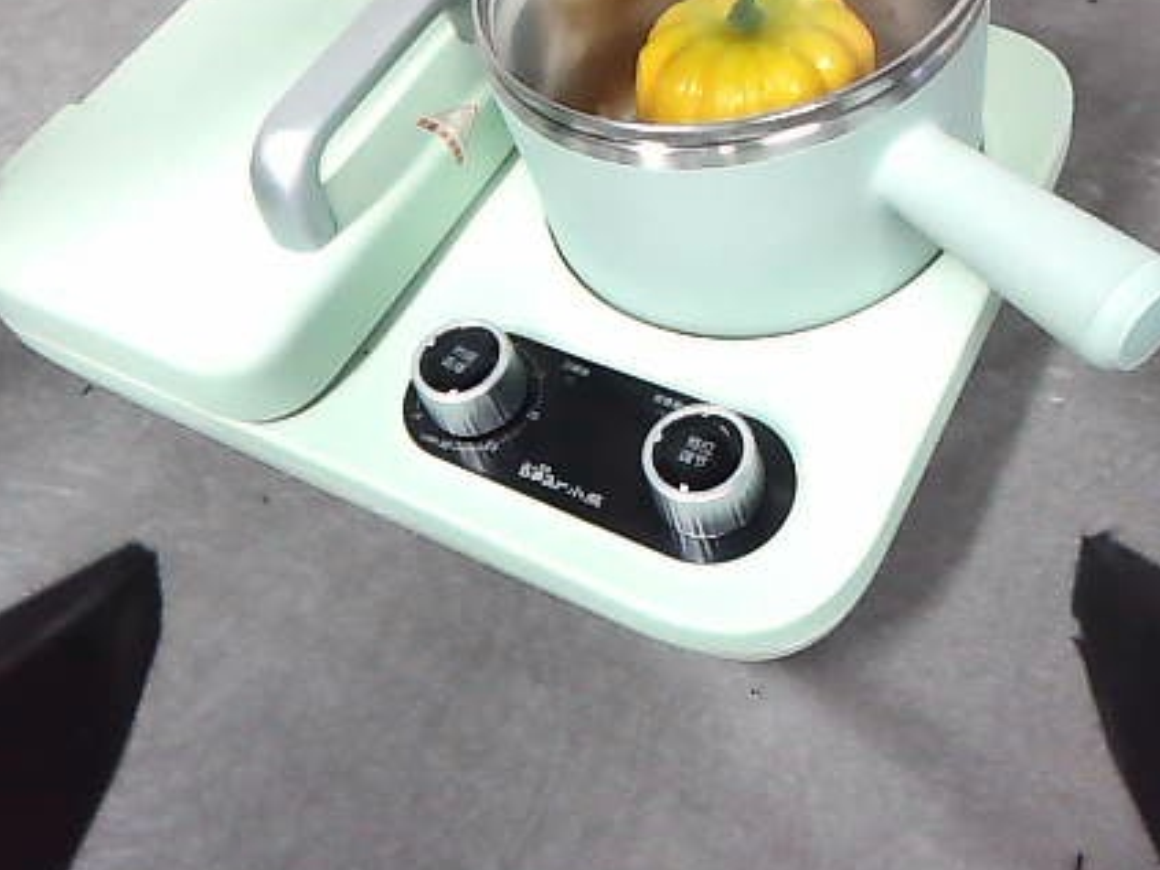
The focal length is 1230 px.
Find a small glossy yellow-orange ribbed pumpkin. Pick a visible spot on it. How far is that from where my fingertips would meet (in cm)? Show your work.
Where the fingertips would meet: pixel (624, 581), depth ≈ 12.3 cm
Small glossy yellow-orange ribbed pumpkin: pixel (760, 42), depth ≈ 40.0 cm
Forward = object depth − fingertip depth = 40.0 − 12.3 = 27.7 cm
Right of the fingertips ≈ 4.6 cm
Down from the fingertips ≈ -10.8 cm
Total distance = √(forward² + right² + down²) = √(27.7² + 4.6² + (-10.8)²) = 30.1 cm
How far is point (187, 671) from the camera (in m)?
0.42
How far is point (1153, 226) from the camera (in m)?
0.46
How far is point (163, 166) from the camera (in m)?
0.46
